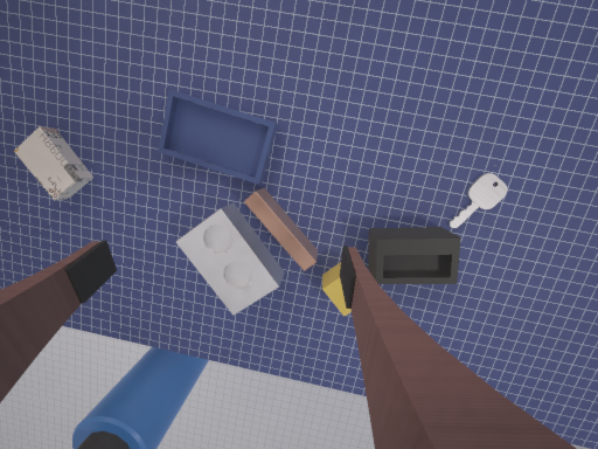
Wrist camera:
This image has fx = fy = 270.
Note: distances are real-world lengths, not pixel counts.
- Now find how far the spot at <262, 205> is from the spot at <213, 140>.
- Approximately 75 millimeters
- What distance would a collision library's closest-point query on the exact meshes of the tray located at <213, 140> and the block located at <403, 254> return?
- Approximately 102 millimeters
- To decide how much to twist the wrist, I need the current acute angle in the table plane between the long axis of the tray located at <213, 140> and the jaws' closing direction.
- Approximately 16°
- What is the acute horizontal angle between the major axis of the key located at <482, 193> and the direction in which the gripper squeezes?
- Approximately 52°
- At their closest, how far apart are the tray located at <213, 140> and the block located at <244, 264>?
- Approximately 25 millimeters
